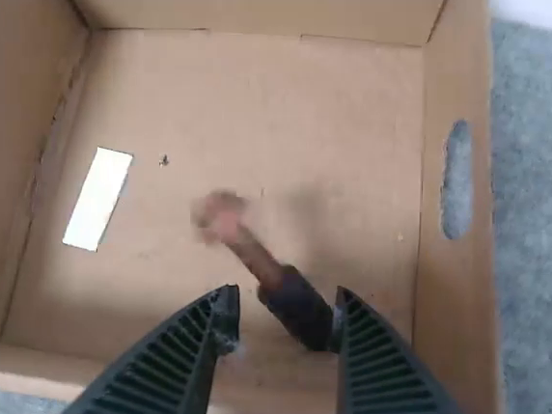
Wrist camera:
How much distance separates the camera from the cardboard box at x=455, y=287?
I'd estimate 15.0 cm.
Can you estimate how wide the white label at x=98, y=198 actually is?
Something like 1.9 cm.
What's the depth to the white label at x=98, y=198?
It's roughly 20.9 cm from the lens.
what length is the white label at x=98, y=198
5.1 cm or so.
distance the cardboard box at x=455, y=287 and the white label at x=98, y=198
Estimated: 16.2 cm.
